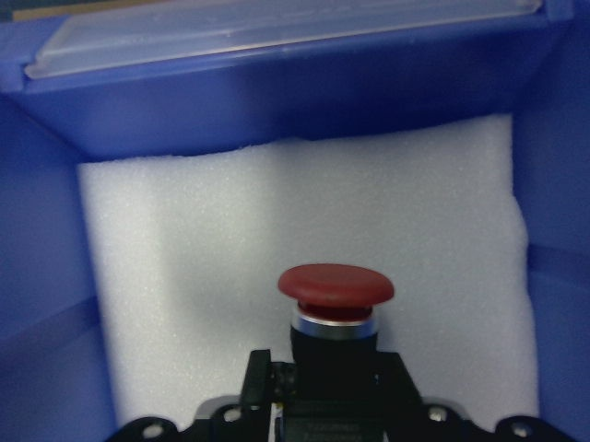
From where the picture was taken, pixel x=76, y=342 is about 15.8cm away.
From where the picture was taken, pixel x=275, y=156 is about 17.1cm away.
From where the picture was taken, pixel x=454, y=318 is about 17.4cm away.
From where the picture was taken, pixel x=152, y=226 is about 17.2cm away.
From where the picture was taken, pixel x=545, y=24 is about 12.7cm away.
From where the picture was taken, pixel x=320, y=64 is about 13.6cm away.
